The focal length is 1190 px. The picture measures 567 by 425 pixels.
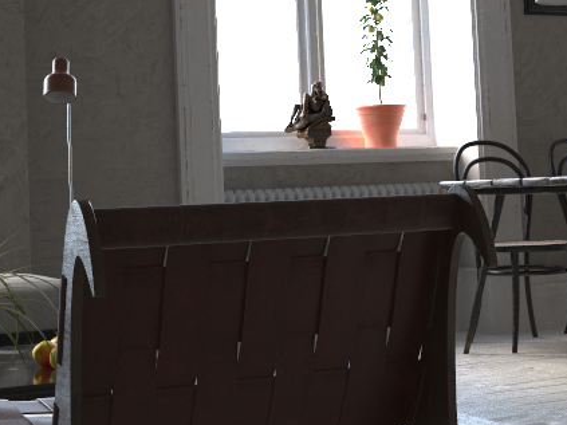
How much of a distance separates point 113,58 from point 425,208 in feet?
12.0

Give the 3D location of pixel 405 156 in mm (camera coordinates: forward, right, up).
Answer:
(5769, 588, 274)

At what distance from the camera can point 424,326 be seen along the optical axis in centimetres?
155

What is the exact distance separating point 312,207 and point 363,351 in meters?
0.25

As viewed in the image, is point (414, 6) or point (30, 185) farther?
point (414, 6)

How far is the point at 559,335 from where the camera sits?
18.3 ft

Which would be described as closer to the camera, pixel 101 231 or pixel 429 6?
pixel 101 231

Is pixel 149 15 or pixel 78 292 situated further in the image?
pixel 149 15

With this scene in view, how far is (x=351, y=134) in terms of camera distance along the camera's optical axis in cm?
590

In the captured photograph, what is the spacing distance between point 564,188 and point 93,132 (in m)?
1.90

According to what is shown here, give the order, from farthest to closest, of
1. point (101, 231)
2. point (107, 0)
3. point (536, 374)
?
point (107, 0), point (536, 374), point (101, 231)

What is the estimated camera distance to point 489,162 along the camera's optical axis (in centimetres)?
575

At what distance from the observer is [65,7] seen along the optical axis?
4832 millimetres

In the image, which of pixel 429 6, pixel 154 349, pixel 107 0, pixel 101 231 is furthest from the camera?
pixel 429 6

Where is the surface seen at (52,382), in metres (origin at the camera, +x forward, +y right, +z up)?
(2.78, -0.54, -0.39)

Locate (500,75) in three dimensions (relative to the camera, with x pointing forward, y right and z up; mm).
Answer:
(5785, 1054, 666)

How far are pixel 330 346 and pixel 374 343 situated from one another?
67 mm

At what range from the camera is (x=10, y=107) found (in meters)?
4.53

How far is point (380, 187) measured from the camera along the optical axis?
5660 millimetres

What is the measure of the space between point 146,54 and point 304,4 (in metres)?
1.09

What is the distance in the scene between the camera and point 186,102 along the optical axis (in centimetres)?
504

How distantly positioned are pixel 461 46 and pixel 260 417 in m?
4.55

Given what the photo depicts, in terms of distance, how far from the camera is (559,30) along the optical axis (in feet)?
19.6
